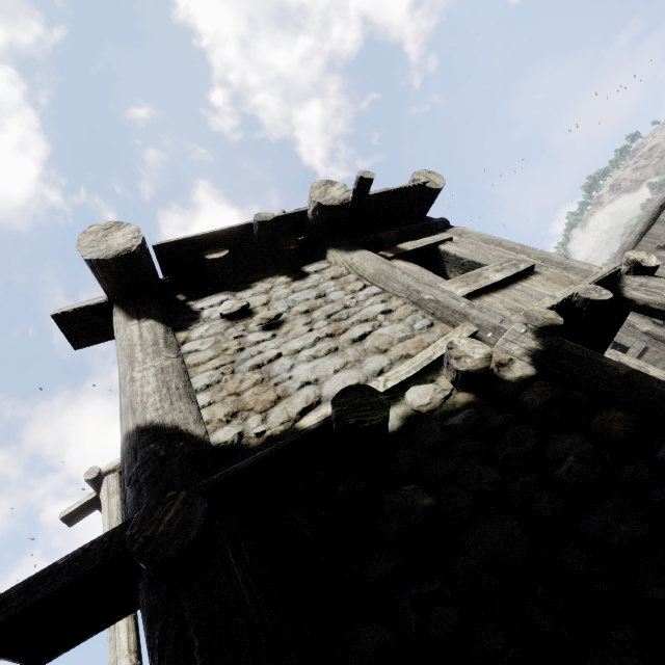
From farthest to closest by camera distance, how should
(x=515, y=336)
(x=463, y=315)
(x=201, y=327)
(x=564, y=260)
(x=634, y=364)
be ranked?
1. (x=634, y=364)
2. (x=564, y=260)
3. (x=201, y=327)
4. (x=463, y=315)
5. (x=515, y=336)

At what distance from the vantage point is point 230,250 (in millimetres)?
4273

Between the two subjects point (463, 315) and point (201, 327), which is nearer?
point (463, 315)

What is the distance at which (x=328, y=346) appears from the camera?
9.34 ft

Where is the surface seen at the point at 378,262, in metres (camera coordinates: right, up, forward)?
(0.54, 0.82, 3.91)

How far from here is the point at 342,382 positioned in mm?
2438

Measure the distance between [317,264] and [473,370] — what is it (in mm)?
2670

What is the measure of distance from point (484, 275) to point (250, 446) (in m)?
3.24

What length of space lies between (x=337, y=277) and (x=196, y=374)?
2.03 meters

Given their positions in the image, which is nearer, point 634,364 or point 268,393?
point 268,393

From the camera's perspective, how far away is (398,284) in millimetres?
3527

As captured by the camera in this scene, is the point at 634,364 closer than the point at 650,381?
No

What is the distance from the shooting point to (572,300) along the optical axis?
3396 mm

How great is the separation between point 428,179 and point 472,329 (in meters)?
3.76

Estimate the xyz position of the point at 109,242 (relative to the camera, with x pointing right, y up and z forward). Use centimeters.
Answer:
(-209, 84, 312)

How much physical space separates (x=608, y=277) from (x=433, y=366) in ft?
9.00

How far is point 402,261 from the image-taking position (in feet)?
14.8

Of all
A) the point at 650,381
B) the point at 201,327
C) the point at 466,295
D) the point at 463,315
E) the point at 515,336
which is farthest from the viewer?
the point at 466,295

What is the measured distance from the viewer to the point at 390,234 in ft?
17.0

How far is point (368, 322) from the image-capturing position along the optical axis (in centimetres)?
313

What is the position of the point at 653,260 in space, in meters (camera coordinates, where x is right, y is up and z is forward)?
(3.55, 0.80, 3.68)

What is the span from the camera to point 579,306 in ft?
10.9

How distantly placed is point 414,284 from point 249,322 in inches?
67.2
